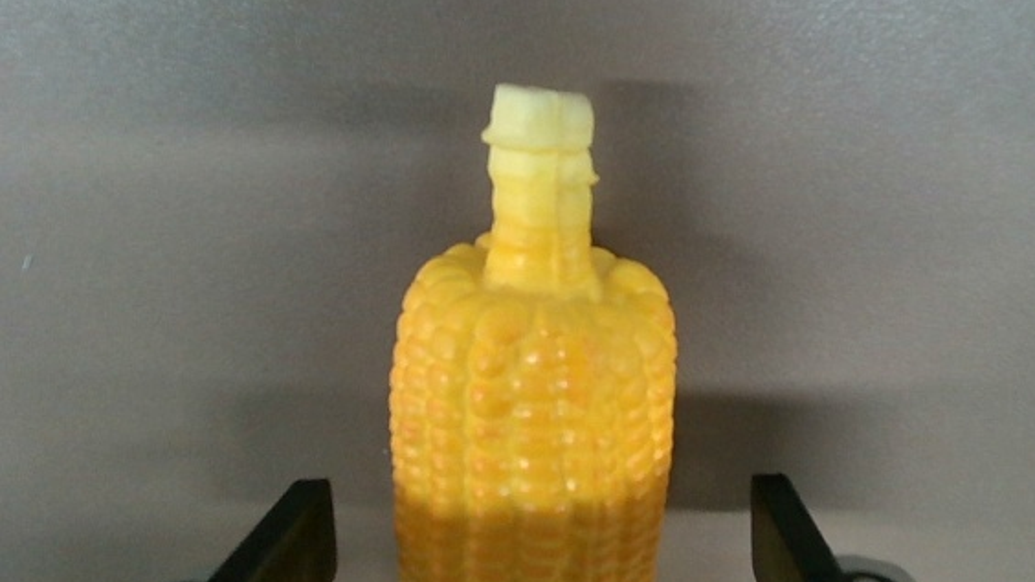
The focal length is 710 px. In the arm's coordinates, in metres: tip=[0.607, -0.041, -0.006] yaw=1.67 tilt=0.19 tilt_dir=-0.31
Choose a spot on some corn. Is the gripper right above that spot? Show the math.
Corn: at (536, 344)
Going straight down, the gripper lands at: (544, 485)
Gap right in the picture ≈ 0.005 m
Gap up in the picture ≈ 0.054 m
Picture right, in the arm's axes = (cos(yaw), sin(yaw)) = (cos(1.67), sin(1.67)) = (-0.099, 0.995)
Picture up, in the arm's axes = (-sin(yaw), cos(yaw)) = (-0.995, -0.099)
Move = gap right × picture right + gap up × picture up = 0.005 × (-0.099, 0.995) + 0.054 × (-0.995, -0.099) = (-0.054, 0.000) m
New position = tip + move = (0.607, -0.041) + (-0.054, 0.000) = (0.553, -0.041) m
Length of the move = √((-0.054)² + 0.000²) = 0.054 m
Lined up (within 0.02 m)? 0.054 ≥ 0.02, so no
